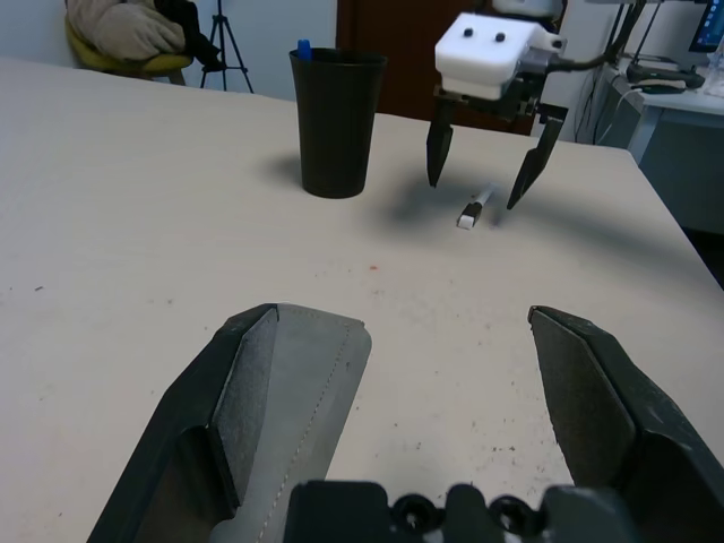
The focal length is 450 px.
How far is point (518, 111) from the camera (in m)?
0.30
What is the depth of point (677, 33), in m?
1.51
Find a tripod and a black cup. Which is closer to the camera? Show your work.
Tripod: pixel (220, 19), depth ≈ 194.1 cm
Black cup: pixel (337, 85), depth ≈ 33.7 cm
Depths: 33.7 < 194.1
Answer: black cup
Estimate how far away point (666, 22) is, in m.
1.50
